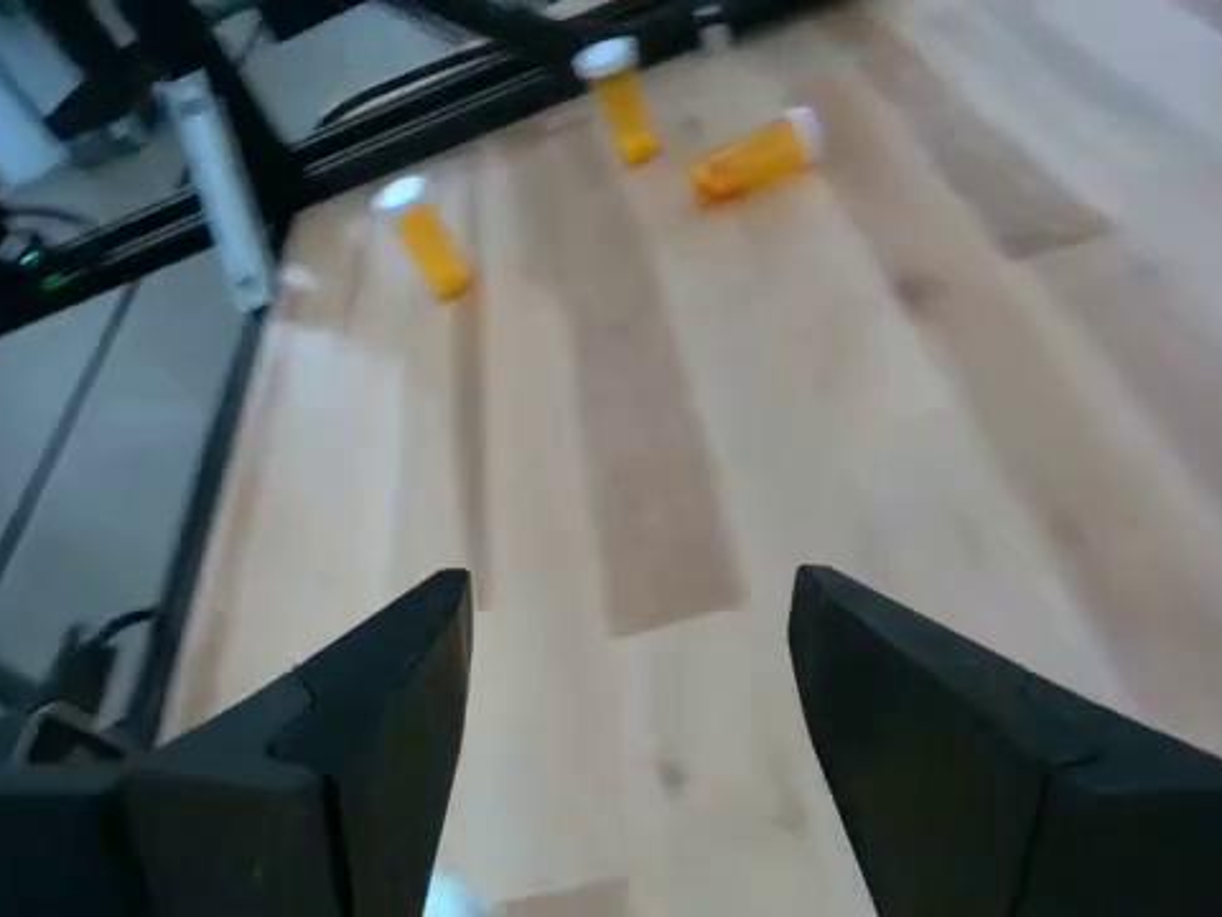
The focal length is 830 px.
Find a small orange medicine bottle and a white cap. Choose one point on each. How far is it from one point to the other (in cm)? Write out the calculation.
Small orange medicine bottle: pixel (403, 205), depth ≈ 40.7 cm
White cap: pixel (607, 59), depth ≈ 42.7 cm
Difference in the image plane ≈ 13.1 cm
Depth difference = 42.7 - 40.7 = 2.0 cm
Distance = sqrt(difference in the image plane^2 + depth difference^2) = sqrt(13.1^2 + 2.0^2) = 13.3 cm
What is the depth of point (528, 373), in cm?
38.4
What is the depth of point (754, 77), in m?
0.483
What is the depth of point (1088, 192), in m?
0.329
